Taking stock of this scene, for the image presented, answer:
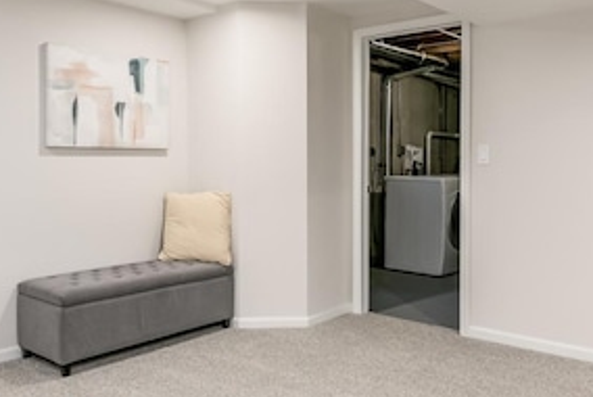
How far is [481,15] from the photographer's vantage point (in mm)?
3481

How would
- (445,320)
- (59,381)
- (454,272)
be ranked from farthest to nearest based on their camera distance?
(454,272), (445,320), (59,381)

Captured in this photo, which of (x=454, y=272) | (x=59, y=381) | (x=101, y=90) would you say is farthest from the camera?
(x=454, y=272)

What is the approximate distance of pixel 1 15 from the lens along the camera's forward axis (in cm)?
315

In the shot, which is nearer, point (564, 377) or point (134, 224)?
point (564, 377)

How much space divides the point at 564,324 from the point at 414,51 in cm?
308

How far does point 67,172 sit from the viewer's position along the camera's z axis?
3526 millimetres

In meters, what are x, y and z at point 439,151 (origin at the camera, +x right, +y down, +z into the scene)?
(1.73, -0.59, 7.28)

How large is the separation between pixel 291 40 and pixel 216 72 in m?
0.57

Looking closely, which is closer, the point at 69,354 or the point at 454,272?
the point at 69,354

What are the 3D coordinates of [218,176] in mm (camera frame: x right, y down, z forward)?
(-558, -162, 4088)

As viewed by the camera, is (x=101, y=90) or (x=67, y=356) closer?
(x=67, y=356)

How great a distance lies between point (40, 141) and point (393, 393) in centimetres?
240

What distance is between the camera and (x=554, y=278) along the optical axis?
11.8 feet

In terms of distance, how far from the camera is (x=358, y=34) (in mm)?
4311

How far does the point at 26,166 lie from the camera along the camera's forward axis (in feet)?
10.9

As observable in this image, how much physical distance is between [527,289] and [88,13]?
320 centimetres

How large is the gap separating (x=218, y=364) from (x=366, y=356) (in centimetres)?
87

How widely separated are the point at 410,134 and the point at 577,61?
346 centimetres

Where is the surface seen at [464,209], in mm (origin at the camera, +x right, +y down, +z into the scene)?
(1082, 64, 3894)

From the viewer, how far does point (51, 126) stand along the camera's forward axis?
11.1ft

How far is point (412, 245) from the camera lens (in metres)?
6.11

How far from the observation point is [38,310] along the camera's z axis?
313cm
